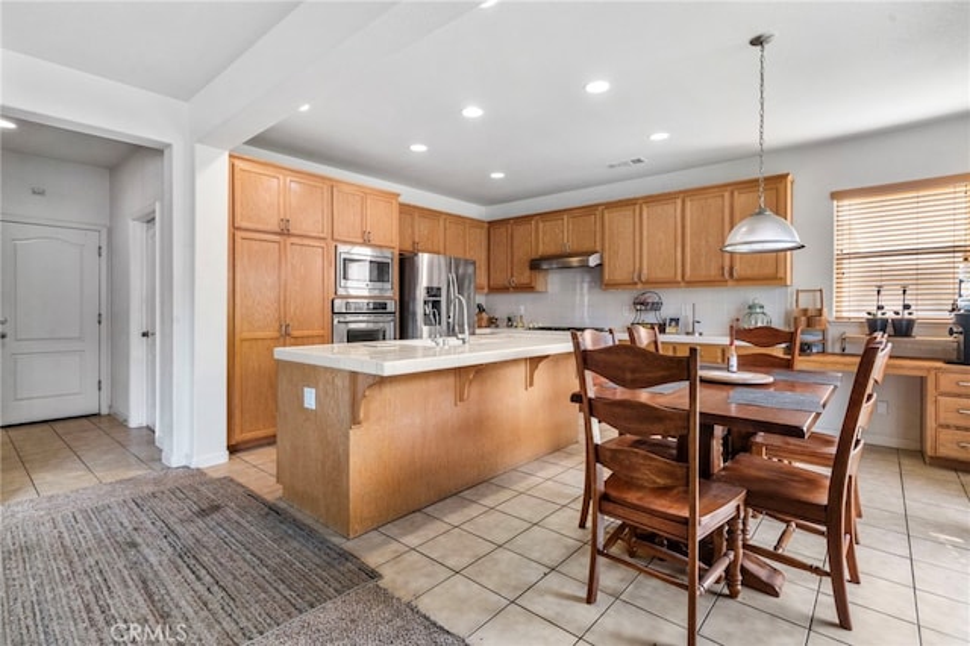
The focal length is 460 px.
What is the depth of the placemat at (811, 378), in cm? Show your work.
Endpoints: (772, 374), (842, 379)
Physical span ≈ 37.2 cm
Span in the image = √((842 − 772)² + (379 − 374)²) = 70 px
Distance from the camera = focal length × physical span ÷ span in the image = 460 × 37.2 ÷ 70 = 244.5 cm
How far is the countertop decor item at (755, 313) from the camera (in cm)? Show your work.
Endpoints: (739, 319), (771, 319)
Physical span ≈ 31.3 cm
Span in the image = 771 − 739 = 32 px
Distance from the camera = focal length × physical span ÷ span in the image = 460 × 31.3 ÷ 32 = 449.9 cm
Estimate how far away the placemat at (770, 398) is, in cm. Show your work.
Endpoints: (728, 394), (824, 404)
Physical span ≈ 38.3 cm
Span in the image = √((824 − 728)² + (404 − 394)²) = 97 px
Distance from the camera = focal length × physical span ÷ span in the image = 460 × 38.3 ÷ 97 = 181.6 cm
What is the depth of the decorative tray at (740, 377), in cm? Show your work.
Endpoints: (699, 375), (774, 380)
Physical span ≈ 36.6 cm
Span in the image = √((774 − 699)² + (380 − 375)²) = 75 px
Distance from the camera = focal length × physical span ÷ span in the image = 460 × 36.6 ÷ 75 = 224.5 cm
